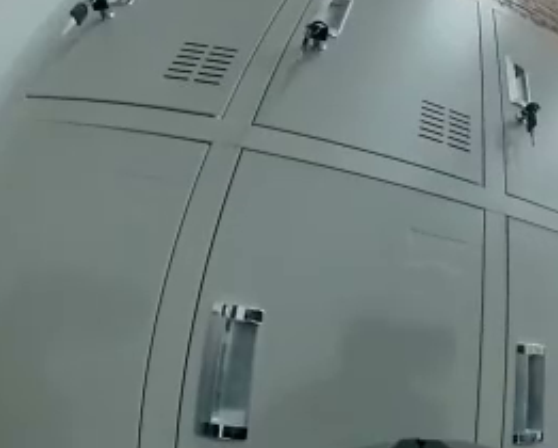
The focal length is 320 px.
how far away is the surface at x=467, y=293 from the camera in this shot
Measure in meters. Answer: 0.270 meters.
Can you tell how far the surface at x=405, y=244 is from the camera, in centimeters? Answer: 29.3 centimeters.
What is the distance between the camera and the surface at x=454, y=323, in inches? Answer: 10.2 inches.
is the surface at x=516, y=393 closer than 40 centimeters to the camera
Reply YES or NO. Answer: YES.
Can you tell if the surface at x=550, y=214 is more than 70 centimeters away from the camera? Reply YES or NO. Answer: NO.
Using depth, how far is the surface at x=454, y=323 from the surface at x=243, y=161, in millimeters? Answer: 257 millimeters.
